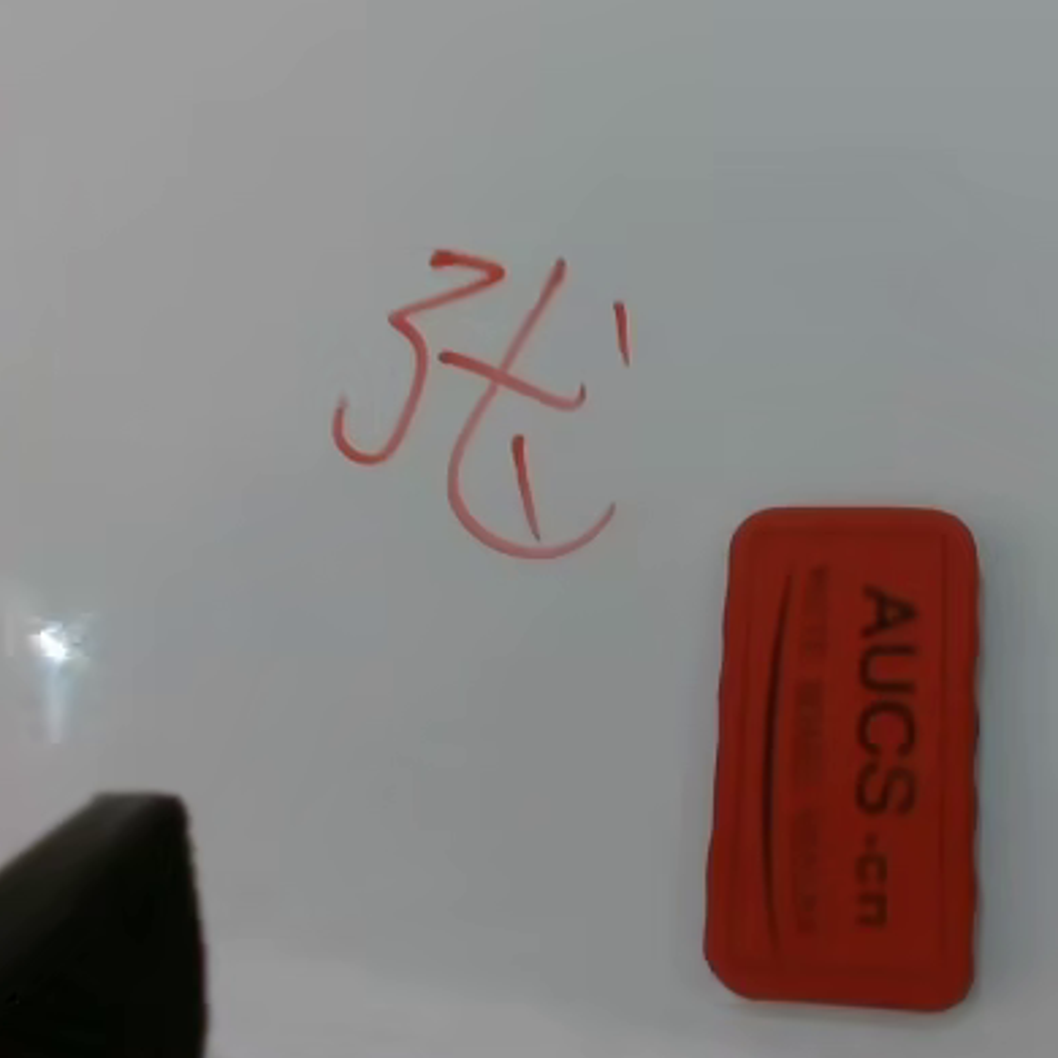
the eraser width: 55 mm
length estimate for the eraser: 105 mm
viewer distance to the eraser: 342 mm
